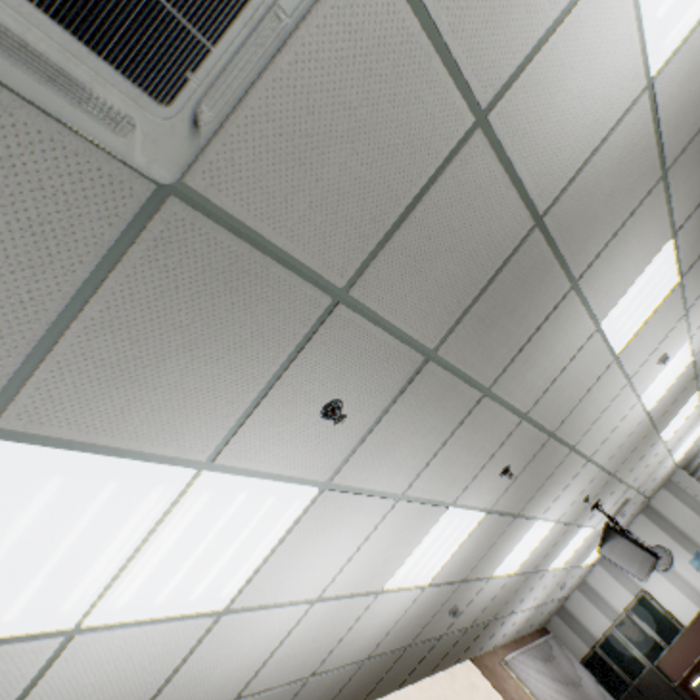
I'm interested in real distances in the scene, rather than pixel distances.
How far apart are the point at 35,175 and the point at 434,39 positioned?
1446mm

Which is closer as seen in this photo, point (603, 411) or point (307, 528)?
point (307, 528)

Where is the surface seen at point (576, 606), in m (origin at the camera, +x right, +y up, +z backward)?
(5.47, -6.15, -14.38)

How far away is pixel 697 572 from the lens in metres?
13.2

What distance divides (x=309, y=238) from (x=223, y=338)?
52 cm

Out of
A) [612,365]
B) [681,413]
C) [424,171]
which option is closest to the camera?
[424,171]

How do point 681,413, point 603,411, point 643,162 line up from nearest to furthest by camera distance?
point 643,162 → point 603,411 → point 681,413

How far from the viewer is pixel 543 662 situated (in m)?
12.2

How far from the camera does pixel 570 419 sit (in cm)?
611

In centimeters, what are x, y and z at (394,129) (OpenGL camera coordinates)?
(18, 87, -238)

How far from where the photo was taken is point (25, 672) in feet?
9.83

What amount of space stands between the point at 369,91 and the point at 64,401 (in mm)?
1525

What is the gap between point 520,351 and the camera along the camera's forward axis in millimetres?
4368

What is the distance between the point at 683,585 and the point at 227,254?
48.5 ft

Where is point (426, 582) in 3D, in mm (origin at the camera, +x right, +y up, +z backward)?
(801, -2334, -6197)

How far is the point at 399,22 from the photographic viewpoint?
6.90 ft

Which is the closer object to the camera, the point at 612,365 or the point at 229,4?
the point at 229,4

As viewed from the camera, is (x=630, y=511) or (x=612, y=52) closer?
(x=612, y=52)

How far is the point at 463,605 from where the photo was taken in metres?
7.80

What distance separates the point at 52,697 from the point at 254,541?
117cm

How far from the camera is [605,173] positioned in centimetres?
360

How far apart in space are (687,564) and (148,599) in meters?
13.8

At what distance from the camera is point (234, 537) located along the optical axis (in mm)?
3432
